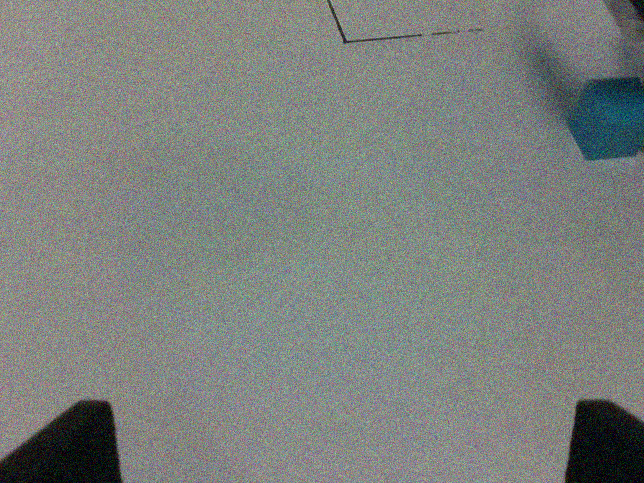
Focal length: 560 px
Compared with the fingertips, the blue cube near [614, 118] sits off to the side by 8.1 inches to the right.
